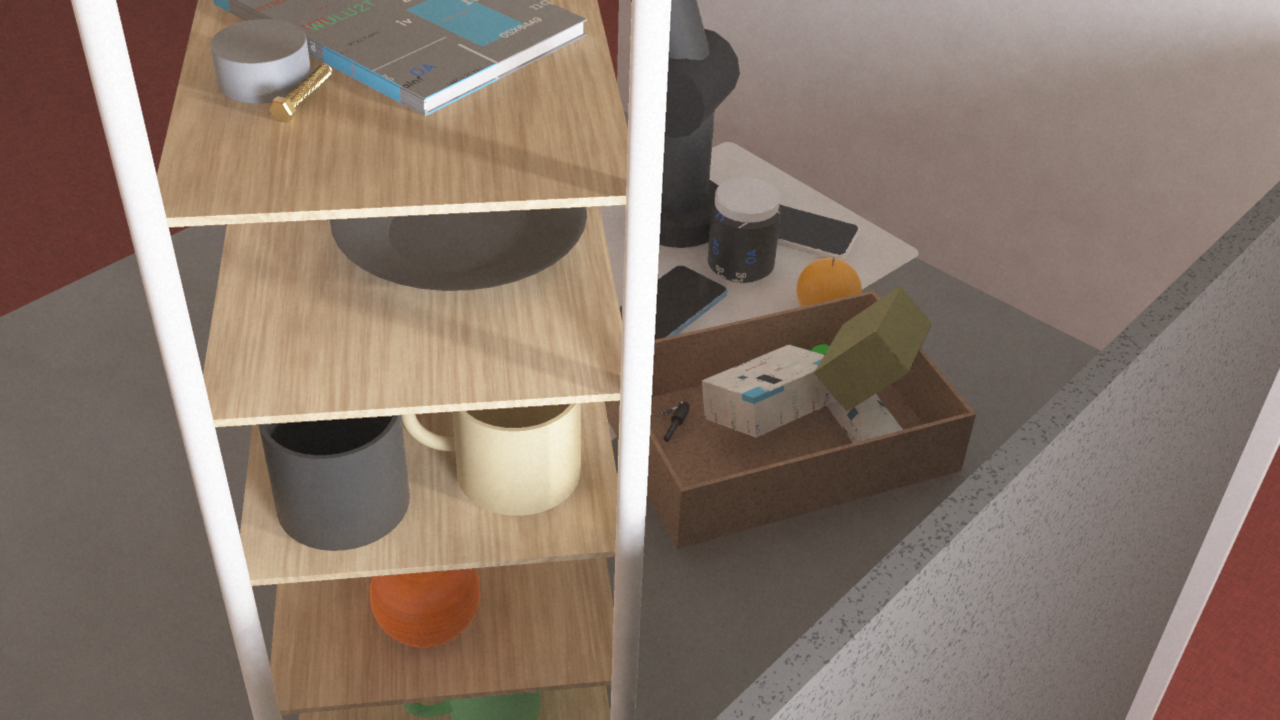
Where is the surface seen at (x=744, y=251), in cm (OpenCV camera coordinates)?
(11.5, -12.0, 153.2)

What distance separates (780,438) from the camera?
1.373 metres

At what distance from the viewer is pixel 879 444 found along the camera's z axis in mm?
1276

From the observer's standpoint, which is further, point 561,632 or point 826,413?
point 826,413

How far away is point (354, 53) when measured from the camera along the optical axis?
794mm

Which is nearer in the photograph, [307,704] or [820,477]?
[307,704]

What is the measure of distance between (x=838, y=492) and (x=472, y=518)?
491mm

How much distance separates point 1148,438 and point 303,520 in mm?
626

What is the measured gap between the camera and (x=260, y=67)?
2.480ft

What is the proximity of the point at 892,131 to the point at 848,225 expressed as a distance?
21.9cm

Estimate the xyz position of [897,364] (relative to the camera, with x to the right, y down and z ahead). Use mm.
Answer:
(234, 4, 1262)

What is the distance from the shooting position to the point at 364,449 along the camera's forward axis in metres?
0.837

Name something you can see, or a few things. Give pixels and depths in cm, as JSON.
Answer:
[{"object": "block", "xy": [873, 349], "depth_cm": 126.4}, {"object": "cylinder", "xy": [260, 60], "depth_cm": 75.7}]

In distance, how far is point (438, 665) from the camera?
0.984m

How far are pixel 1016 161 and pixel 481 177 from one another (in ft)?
3.667

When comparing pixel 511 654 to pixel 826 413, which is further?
pixel 826 413

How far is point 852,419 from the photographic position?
4.412 feet

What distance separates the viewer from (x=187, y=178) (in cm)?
71.2
